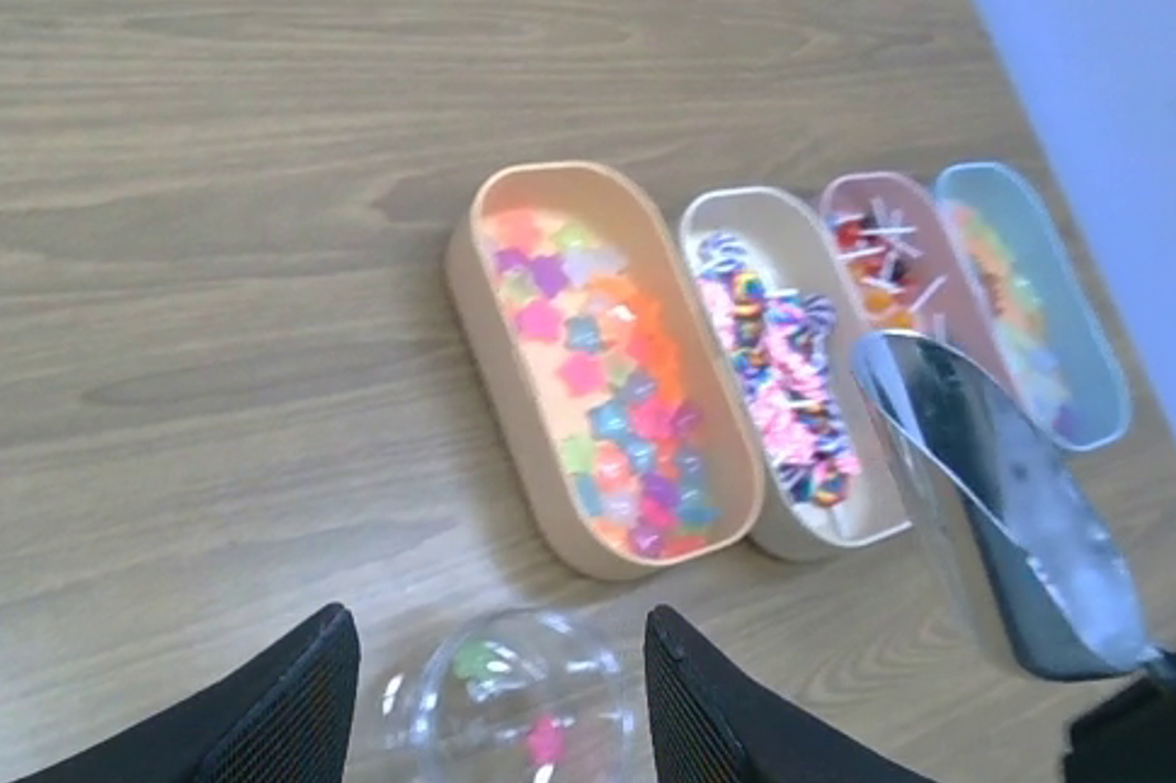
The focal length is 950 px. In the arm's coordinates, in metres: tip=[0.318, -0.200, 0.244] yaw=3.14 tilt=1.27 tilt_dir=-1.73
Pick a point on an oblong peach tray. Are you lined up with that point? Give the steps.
Oblong peach tray: at (585, 192)
Spot straight below the gripper: (240, 760)
Offset right in the picture ~ 0.128 m
Offset up in the picture ~ 0.264 m
Picture right, in the arm's axes = (cos(yaw), sin(yaw)) = (cos(3.14), sin(3.14)) = (-1.000, 0.002)
Picture up, in the arm's axes = (-sin(yaw), cos(yaw)) = (-0.002, -1.000)
Move = offset right * picture right + offset up * picture up = 0.128 * (-1.000, 0.002) + 0.264 * (-0.002, -1.000) = (-0.129, -0.264) m
Goal = tip + move = (0.318, -0.200) + (-0.129, -0.264) = (0.189, -0.464) m
Length of the move = sqrt((-0.129)**2 + (-0.264)**2) = 0.294 m
Lined up (within 0.02 m)? 0.294 >= 0.02, so no
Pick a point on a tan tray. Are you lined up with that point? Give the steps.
Tan tray: at (779, 229)
Spot straight below the gripper: (240, 760)
Offset right in the picture ~ 0.248 m
Offset up in the picture ~ 0.283 m
Picture right, in the arm's axes = (cos(yaw), sin(yaw)) = (cos(3.14), sin(3.14)) = (-1.000, 0.002)
Picture up, in the arm's axes = (-sin(yaw), cos(yaw)) = (-0.002, -1.000)
Move = offset right * picture right + offset up * picture up = 0.248 * (-1.000, 0.002) + 0.283 * (-0.002, -1.000) = (-0.249, -0.283) m
Goal = tip + move = (0.318, -0.200) + (-0.249, -0.283) = (0.069, -0.483) m
Length of the move = sqrt((-0.249)**2 + (-0.283)**2) = 0.377 m
Lined up (within 0.02 m)? 0.377 >= 0.02, so no
